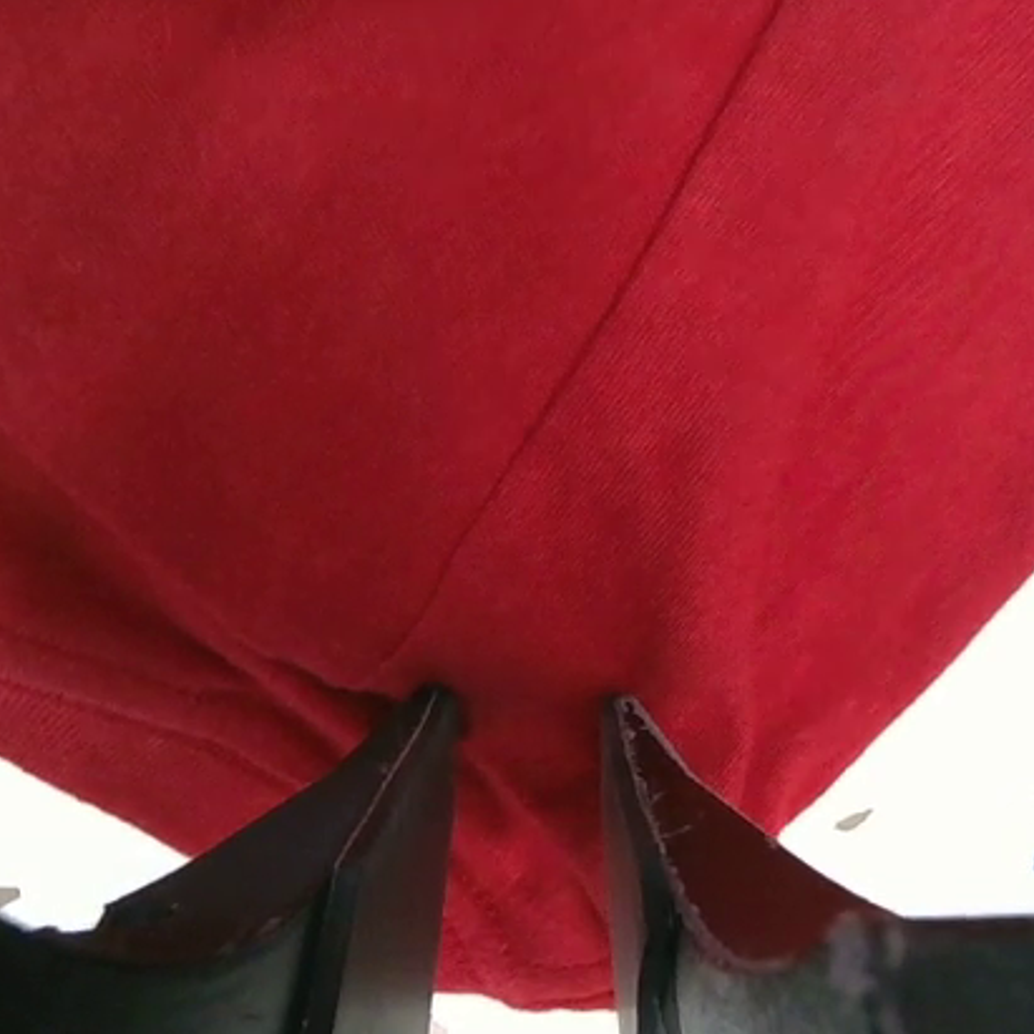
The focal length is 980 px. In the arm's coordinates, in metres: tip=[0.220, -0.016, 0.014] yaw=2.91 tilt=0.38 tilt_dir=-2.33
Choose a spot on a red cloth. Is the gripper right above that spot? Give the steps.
Red cloth: pixel (280, 328)
Going straight down, the gripper lands at: (525, 710)
Gap right in the picture ≈ -0.028 m
Gap up in the picture ≈ 0.060 m
Picture right, in the arm's axes = (cos(yaw), sin(yaw)) = (cos(2.91), sin(2.91)) = (-0.973, 0.230)
Picture up, in the arm's axes = (-sin(yaw), cos(yaw)) = (-0.230, -0.973)
Move = gap right · picture right + gap up · picture up = -0.028 · (-0.973, 0.230) + 0.060 · (-0.230, -0.973) = (0.013, -0.065) m
Target = tip + move = (0.220, -0.016) + (0.013, -0.065) = (0.233, -0.081) m
Distance to move = √(0.013² + (-0.065)²) = 0.066 m
Lined up (within 0.02 m)? 0.066 ≥ 0.02, so no
